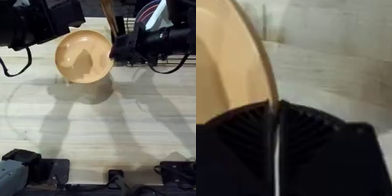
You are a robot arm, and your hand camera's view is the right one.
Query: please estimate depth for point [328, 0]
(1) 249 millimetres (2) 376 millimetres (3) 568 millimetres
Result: 2
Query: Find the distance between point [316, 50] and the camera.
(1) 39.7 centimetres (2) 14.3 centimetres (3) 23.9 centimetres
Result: 1
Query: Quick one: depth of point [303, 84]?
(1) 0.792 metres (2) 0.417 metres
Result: 2
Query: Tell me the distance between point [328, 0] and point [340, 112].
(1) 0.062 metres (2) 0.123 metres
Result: 2
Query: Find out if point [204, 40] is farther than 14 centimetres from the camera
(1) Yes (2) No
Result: 1
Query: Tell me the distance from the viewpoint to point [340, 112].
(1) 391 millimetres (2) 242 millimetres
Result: 1
